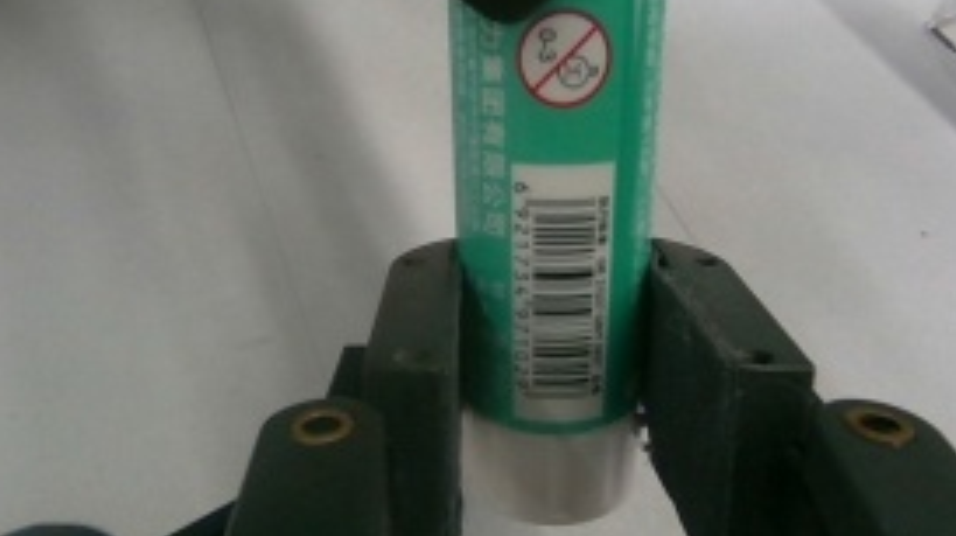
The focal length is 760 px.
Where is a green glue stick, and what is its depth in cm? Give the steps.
Pixel: (555, 75)
Opposite edges: (458, 208), (650, 221)
Apparent span = √((650 - 458)² + (221 - 208)²) = 192 px
Real span ≈ 2.1 cm
Depth = focal length × real span / apparent span = 760 × 2.1 / 192 = 8.3 cm
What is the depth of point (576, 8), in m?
0.073
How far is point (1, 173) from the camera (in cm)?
17.3
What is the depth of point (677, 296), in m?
0.081
